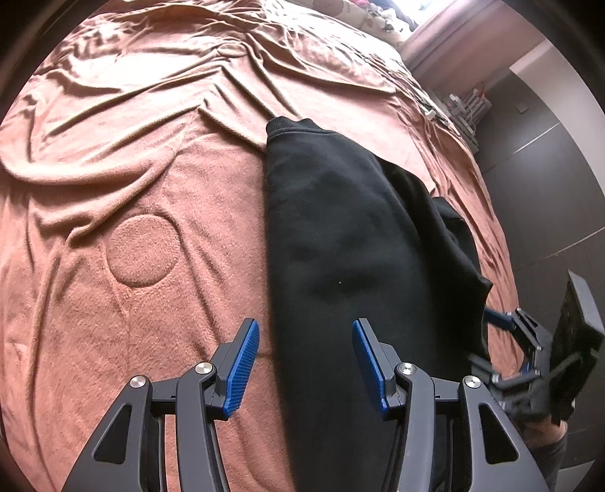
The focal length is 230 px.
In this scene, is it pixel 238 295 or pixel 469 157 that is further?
pixel 469 157

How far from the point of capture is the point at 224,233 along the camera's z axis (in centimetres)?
15.9

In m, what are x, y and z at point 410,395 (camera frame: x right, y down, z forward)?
(0.034, 0.043, 0.060)

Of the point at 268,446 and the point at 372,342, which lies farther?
the point at 268,446

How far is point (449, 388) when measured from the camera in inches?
2.47

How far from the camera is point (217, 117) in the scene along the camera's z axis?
0.620ft

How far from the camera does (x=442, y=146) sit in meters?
0.445

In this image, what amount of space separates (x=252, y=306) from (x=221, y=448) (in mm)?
101

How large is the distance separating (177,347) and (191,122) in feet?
0.665

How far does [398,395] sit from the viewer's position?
0.066 metres

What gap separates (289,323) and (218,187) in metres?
0.118

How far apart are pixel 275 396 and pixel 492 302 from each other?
1.471 ft

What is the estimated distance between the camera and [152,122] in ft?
0.514

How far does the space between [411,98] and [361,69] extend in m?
0.146

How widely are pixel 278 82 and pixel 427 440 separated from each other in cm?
39.1

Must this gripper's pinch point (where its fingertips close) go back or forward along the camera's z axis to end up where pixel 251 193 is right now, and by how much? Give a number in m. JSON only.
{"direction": "forward", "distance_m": 0.051}

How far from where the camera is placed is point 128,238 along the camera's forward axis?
0.125 m

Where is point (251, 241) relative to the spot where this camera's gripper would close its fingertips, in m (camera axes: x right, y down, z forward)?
(-0.038, -0.050, 0.036)

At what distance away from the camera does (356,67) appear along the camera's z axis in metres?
0.371

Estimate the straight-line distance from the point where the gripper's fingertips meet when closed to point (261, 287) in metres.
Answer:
0.044

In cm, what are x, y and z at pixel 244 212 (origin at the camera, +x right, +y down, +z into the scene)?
(-4.6, -3.9, 17.3)

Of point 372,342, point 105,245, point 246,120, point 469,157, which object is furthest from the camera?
point 469,157

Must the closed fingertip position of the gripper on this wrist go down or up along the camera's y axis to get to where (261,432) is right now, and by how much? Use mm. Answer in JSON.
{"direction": "down", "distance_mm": 76}

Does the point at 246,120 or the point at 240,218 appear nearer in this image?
the point at 240,218

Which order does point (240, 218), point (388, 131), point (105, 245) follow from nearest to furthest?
point (105, 245), point (240, 218), point (388, 131)

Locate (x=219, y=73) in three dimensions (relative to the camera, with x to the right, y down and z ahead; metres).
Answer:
(-0.115, -0.259, 0.226)

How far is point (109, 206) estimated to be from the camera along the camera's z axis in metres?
0.119
